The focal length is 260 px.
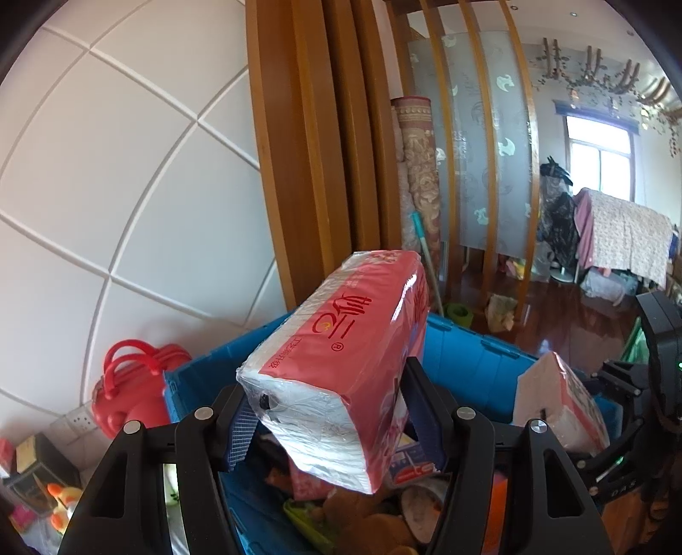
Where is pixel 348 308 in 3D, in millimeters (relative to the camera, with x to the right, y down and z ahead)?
(5, 7, 109)

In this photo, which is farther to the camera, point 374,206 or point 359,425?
point 374,206

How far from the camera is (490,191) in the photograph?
101.1cm

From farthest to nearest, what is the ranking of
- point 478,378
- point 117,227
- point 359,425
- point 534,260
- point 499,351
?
point 534,260, point 117,227, point 478,378, point 499,351, point 359,425

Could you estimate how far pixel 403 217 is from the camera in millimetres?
964

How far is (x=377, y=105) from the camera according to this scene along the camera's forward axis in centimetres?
69.3

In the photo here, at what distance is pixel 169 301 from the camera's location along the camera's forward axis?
564mm

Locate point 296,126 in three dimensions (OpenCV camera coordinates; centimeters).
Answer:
(-10.4, -42.3, 57.1)

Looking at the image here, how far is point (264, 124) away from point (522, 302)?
1323 millimetres

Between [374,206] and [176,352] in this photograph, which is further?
[374,206]

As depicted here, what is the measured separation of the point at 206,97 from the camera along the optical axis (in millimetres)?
471

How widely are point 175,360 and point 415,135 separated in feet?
3.630

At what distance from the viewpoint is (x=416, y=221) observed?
99.7 centimetres

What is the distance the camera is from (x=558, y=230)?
250.6 cm

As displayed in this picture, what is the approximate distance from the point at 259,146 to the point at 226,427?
2.136 feet

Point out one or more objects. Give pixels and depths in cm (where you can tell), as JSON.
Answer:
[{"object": "red bag", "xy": [132, 384], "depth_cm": 40.6}, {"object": "blue crate", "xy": [482, 354], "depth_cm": 33.7}, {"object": "brown plush toy", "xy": [375, 525]}, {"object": "pink tissue pack", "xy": [341, 354], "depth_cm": 8.6}]

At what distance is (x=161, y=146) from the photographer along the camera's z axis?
1.451 ft

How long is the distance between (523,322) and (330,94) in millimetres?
1306
